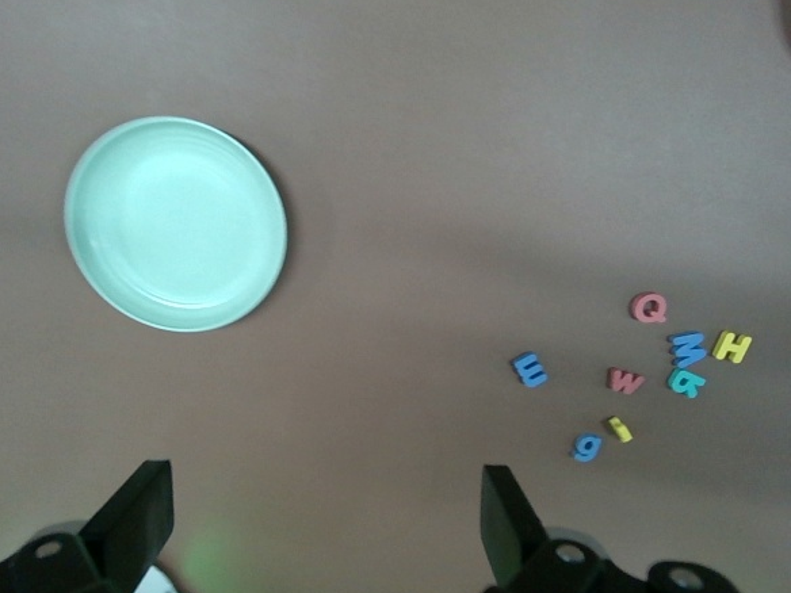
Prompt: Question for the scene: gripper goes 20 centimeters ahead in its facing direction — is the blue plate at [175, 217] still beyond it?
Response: yes

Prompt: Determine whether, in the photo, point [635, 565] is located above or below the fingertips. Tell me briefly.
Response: In the photo, point [635, 565] is below the fingertips.

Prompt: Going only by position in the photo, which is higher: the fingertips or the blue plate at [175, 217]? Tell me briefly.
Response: In the photo, the blue plate at [175, 217] appears higher than the fingertips.

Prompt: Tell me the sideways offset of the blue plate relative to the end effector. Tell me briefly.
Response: Roughly 16.8 centimeters to the left.

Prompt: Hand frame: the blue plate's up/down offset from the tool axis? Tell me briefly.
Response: Shift 10.3 centimeters up to line up.

